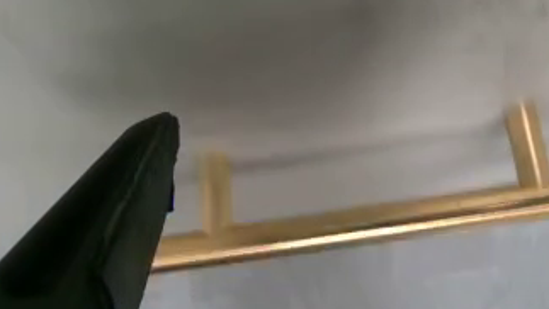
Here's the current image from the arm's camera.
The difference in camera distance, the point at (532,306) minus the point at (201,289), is -10.0 cm.
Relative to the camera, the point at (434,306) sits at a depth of 59.2 cm.
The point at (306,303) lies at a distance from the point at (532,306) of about 24.7 cm.
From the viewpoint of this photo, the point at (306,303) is 62.9 cm away.
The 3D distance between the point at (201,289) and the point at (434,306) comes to 26.8 cm.
